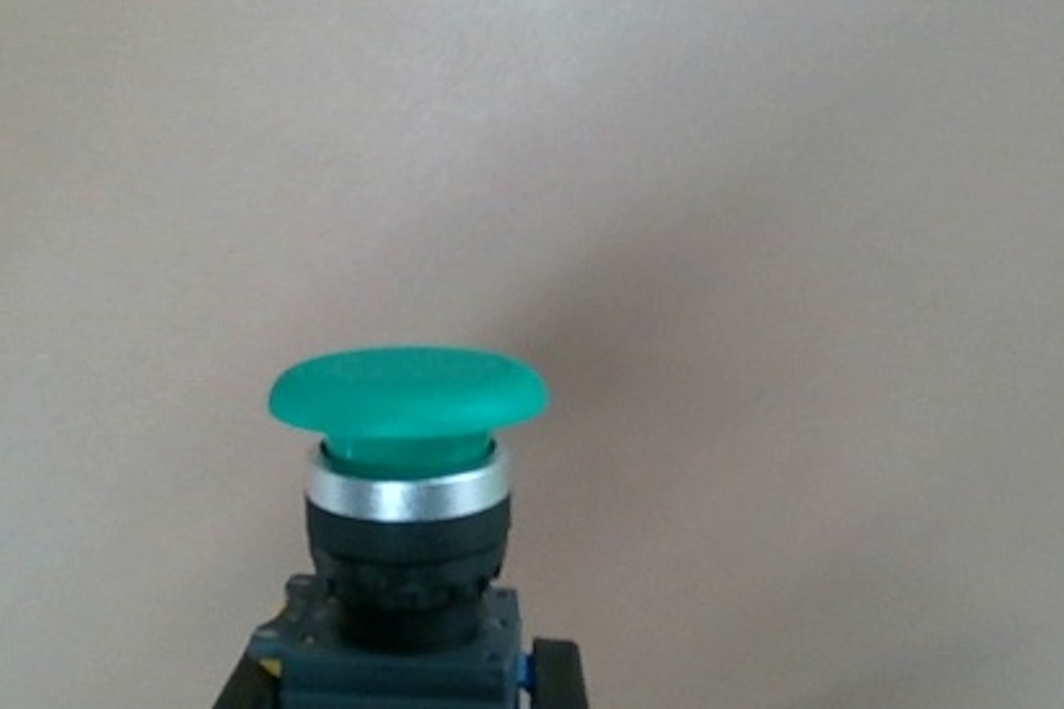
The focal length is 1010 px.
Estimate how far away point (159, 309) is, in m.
0.440
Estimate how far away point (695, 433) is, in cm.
43.9
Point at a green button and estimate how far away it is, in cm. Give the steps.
Pixel: (405, 412)
Edges: (273, 412), (539, 412)
Size in the image = 539 - 273 = 266 px
True size ≈ 3.9 cm
Distance = focal length * true size / size in the image = 1010 * 3.9 / 266 = 14.8 cm
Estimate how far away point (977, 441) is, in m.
0.432
